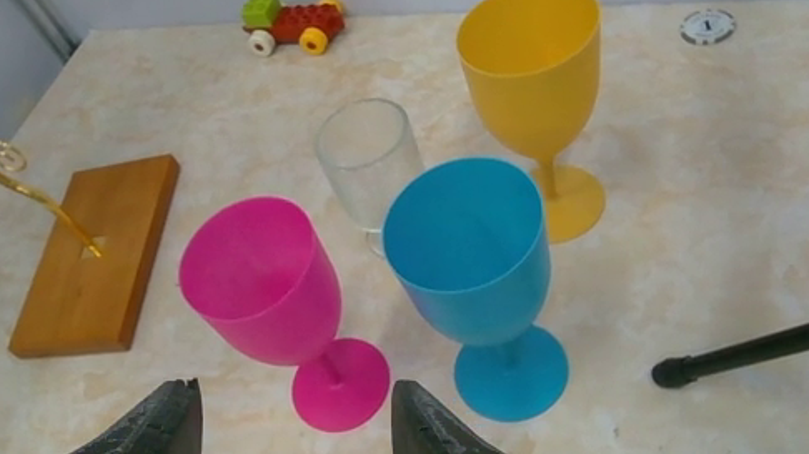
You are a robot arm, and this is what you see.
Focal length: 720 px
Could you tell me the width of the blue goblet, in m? 0.071m.
